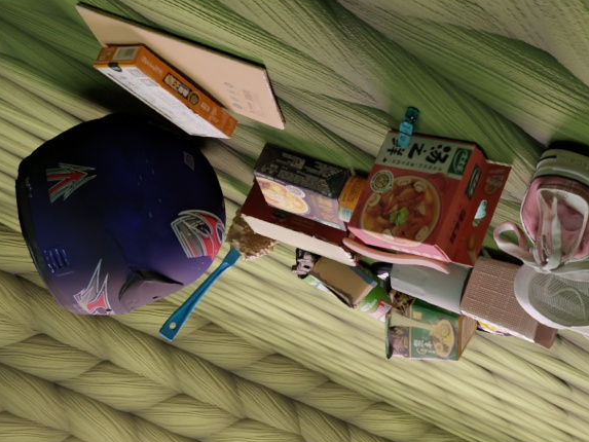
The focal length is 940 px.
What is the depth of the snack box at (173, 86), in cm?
104.5
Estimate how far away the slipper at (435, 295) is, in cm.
146.7
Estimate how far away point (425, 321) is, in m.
1.280
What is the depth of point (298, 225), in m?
1.255
